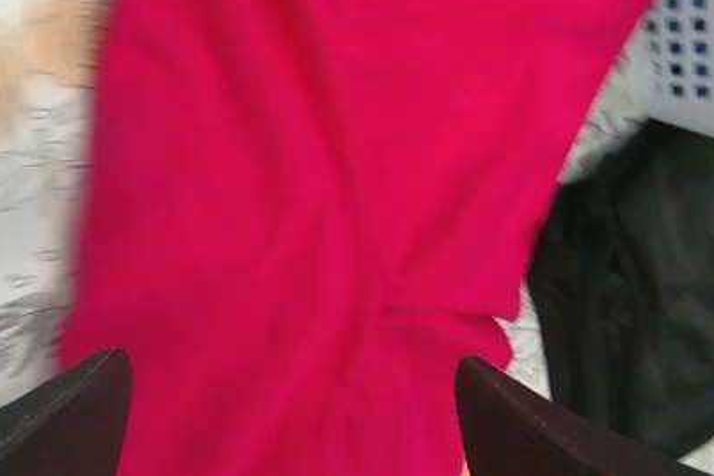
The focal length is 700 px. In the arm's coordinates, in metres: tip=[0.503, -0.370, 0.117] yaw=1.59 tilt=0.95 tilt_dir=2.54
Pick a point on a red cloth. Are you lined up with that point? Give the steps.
Red cloth: at (364, 41)
Going straight down, the gripper lands at: (119, 305)
Offset right in the picture ~ 0.097 m
Offset up in the picture ~ 0.087 m
Picture right, in the arm's axes = (cos(yaw), sin(yaw)) = (cos(1.59), sin(1.59)) = (-0.019, 1.000)
Picture up, in the arm's axes = (-sin(yaw), cos(yaw)) = (-1.000, -0.019)
Move = offset right * picture right + offset up * picture up = 0.097 * (-0.019, 1.000) + 0.087 * (-1.000, -0.019) = (-0.089, 0.095) m
Target = tip + move = (0.503, -0.370) + (-0.089, 0.095) = (0.414, -0.275) m
Distance to move = sqrt((-0.089)**2 + 0.095**2) = 0.130 m
Lined up (within 0.02 m)? 0.130 >= 0.02, so no
